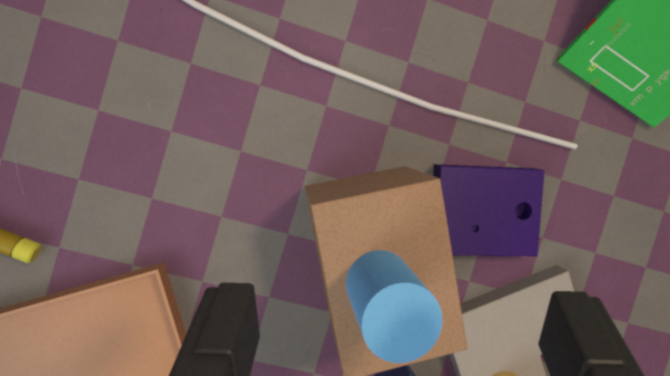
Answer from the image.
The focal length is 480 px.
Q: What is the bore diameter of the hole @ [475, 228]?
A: 0.4 cm
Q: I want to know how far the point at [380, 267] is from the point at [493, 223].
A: 10.8 cm
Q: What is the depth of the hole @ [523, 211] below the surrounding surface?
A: 0.9 cm
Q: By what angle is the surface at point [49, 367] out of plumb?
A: 90 degrees
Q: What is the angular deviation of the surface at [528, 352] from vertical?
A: 90 degrees
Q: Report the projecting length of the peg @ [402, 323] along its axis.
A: 4.4 cm
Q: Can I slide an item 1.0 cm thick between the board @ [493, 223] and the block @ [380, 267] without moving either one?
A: no
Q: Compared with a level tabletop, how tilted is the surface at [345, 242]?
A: 0 degrees
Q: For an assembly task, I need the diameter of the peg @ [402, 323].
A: 2.9 cm
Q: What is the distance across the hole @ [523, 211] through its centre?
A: 1.0 cm
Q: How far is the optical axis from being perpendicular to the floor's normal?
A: 80 degrees
